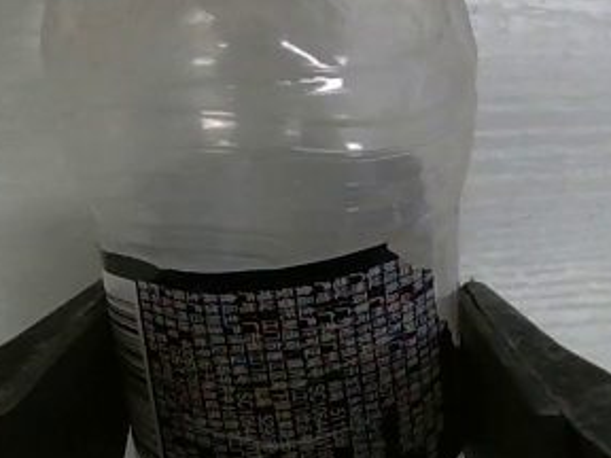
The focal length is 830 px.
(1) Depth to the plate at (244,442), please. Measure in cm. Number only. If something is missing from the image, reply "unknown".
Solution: unknown
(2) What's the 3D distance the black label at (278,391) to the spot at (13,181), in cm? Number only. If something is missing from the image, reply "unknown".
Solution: 7.3
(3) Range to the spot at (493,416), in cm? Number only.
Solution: 10.8
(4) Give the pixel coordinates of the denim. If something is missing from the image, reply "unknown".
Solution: unknown
